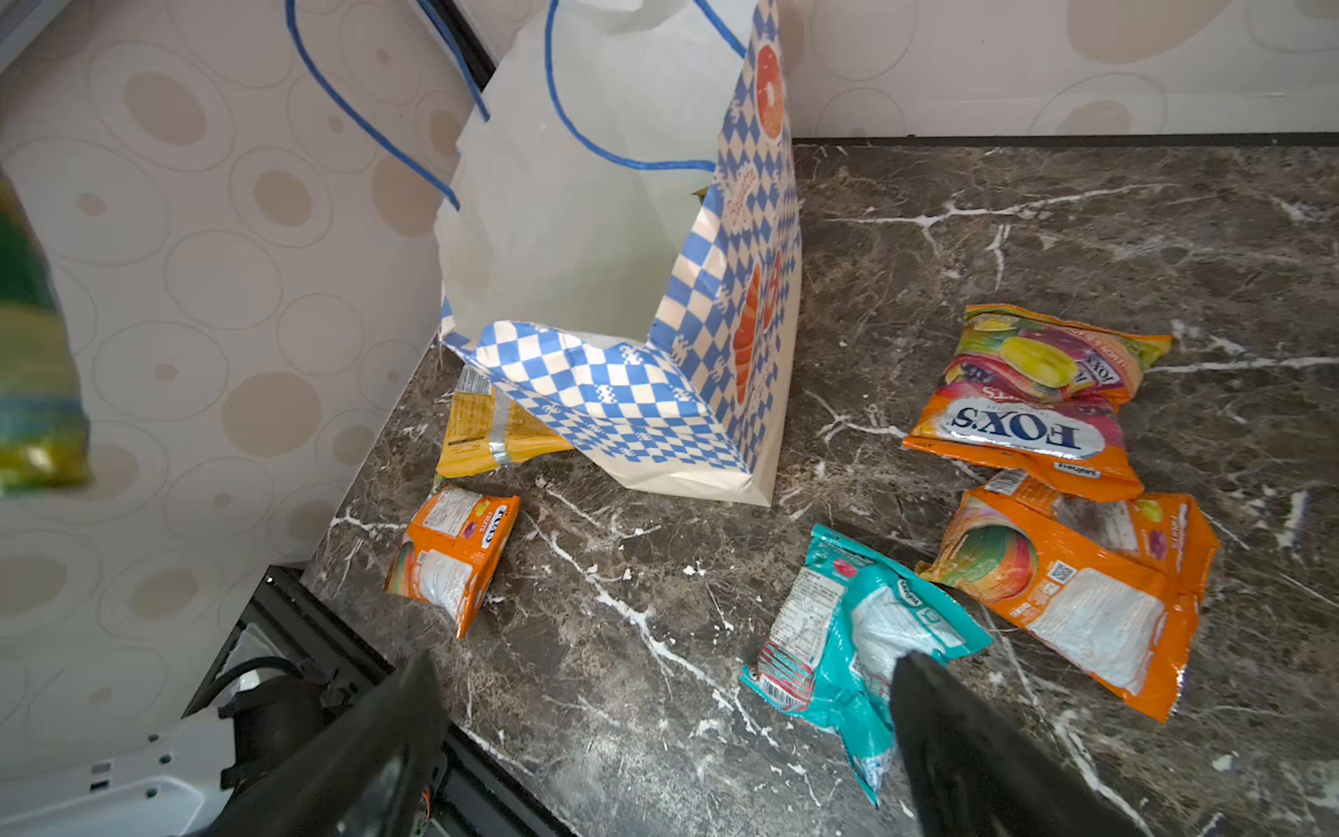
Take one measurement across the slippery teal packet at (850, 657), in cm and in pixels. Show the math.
Real span ≈ 12.5 cm
Edge pixels: (806, 721), (911, 571)
Apparent span = √((911 − 806)² + (721 − 571)²) = 183 px
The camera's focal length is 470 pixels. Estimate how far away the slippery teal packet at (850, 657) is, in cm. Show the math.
Distance from the camera = focal length × real span / apparent span = 470 × 12.5 / 183 = 32.1 cm
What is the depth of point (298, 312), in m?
0.603
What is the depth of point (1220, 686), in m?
0.288
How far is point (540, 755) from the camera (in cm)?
42.0
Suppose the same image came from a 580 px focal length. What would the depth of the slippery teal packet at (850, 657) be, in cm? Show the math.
Distance from the camera = focal length × real span / apparent span = 580 × 12.5 / 183 = 39.6 cm
